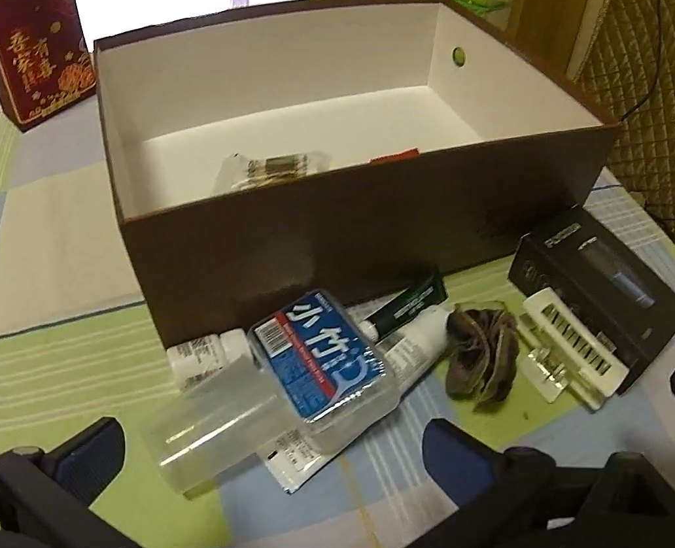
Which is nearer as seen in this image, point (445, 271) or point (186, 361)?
point (186, 361)

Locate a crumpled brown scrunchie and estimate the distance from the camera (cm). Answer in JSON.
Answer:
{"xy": [484, 361], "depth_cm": 26.1}

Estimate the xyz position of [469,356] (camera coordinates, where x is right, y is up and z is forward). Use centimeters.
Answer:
(7.5, -4.5, 26.4)

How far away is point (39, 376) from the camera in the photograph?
271 mm

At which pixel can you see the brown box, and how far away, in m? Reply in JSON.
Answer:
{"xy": [343, 233], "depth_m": 0.266}

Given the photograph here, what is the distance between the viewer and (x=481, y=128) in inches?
18.31

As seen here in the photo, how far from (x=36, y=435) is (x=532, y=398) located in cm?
31.5

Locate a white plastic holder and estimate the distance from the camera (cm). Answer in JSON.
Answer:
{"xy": [572, 348], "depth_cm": 28.6}

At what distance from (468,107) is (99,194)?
0.366 m

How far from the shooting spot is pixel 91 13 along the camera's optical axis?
1.167 meters

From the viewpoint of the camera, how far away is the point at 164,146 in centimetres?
42.6

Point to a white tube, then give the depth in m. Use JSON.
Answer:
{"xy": [415, 338], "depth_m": 0.286}

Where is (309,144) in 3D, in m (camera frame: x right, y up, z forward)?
(-0.024, 0.120, 0.438)

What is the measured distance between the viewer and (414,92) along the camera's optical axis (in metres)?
0.512

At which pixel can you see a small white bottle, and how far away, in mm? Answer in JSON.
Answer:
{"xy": [206, 354], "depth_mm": 270}

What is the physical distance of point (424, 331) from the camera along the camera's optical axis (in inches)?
11.34

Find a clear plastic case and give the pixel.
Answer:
[212,433]

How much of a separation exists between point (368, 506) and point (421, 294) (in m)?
0.143

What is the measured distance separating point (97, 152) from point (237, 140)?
139 mm

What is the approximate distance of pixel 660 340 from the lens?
0.274m

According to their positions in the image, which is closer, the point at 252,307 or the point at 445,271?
the point at 252,307

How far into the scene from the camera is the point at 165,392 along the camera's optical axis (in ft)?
0.909

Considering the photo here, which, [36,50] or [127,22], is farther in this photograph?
[127,22]
